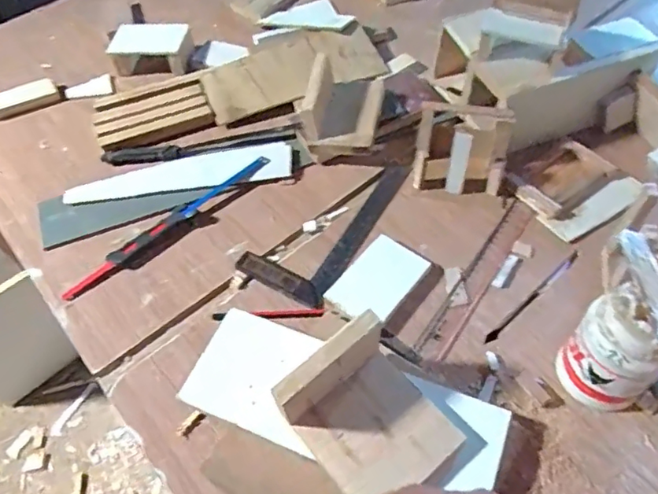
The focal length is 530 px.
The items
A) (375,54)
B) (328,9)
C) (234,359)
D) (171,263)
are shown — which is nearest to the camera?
(234,359)

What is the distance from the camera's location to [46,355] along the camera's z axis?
1.42 metres

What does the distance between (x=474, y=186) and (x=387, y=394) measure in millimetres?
323

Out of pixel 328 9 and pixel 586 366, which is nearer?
pixel 586 366

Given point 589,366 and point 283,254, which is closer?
point 589,366

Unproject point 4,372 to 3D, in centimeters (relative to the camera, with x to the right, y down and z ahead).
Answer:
(-87.4, 33.8, 143.2)

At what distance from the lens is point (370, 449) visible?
0.47 meters

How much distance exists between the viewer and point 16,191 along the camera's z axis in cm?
76.1

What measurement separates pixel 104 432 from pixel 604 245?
120.0 cm

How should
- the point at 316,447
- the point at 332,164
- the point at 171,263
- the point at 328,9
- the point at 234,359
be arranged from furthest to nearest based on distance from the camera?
the point at 328,9 > the point at 332,164 > the point at 171,263 > the point at 234,359 > the point at 316,447

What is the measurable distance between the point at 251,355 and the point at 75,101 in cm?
59.0

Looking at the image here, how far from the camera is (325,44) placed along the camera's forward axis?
822 mm

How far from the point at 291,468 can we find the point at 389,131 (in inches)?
18.34

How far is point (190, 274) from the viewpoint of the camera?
652 mm

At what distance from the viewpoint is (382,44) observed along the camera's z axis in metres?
0.91

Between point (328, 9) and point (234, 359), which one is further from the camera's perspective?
point (328, 9)

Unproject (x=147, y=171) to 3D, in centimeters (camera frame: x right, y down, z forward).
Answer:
(-25.7, -10.6, 75.3)

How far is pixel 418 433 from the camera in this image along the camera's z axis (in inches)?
18.53

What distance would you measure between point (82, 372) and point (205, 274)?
960 mm

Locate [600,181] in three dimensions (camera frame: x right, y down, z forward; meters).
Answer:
(0.350, -0.085, 0.687)

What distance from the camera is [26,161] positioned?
31.15 inches

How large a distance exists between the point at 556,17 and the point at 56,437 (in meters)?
1.38

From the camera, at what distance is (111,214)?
28.19 inches
